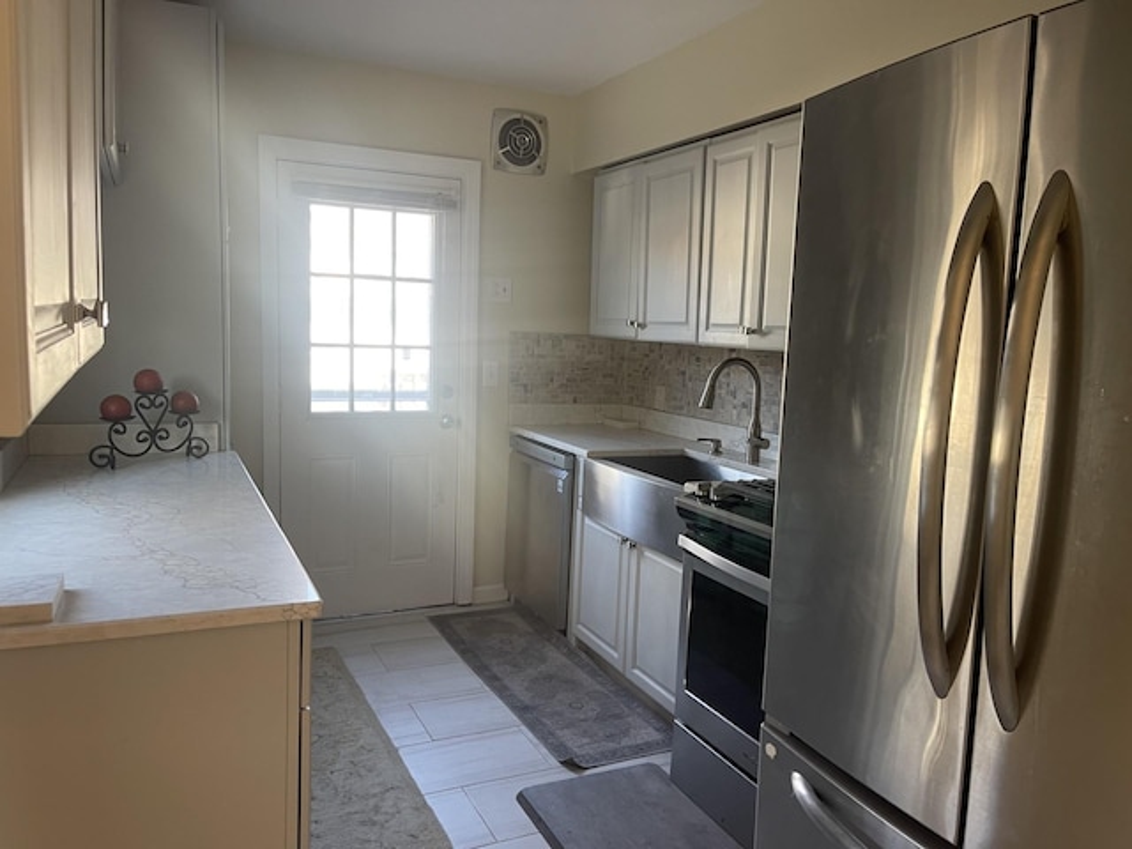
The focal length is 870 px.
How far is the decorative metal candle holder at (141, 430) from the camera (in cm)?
284.2
